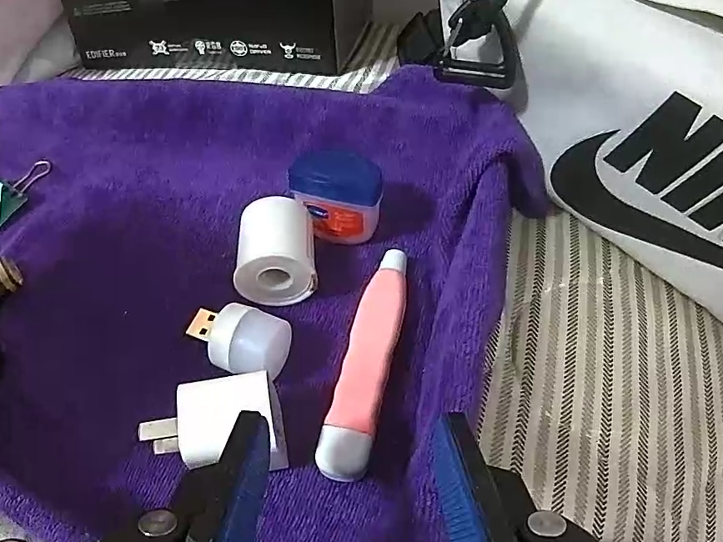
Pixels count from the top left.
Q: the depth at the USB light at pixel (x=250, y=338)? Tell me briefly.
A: The distance between the lens and the USB light at pixel (x=250, y=338) is 0.162 m.
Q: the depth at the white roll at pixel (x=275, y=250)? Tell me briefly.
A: The distance between the lens and the white roll at pixel (x=275, y=250) is 0.175 m.
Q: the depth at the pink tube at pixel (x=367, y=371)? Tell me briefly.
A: The distance between the lens and the pink tube at pixel (x=367, y=371) is 0.163 m.
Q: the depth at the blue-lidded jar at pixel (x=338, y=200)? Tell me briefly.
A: The distance between the lens and the blue-lidded jar at pixel (x=338, y=200) is 0.190 m.
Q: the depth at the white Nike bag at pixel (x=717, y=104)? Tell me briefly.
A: The distance between the lens and the white Nike bag at pixel (x=717, y=104) is 0.126 m.
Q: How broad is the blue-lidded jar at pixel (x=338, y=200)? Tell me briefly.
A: The true width of the blue-lidded jar at pixel (x=338, y=200) is 0.035 m.
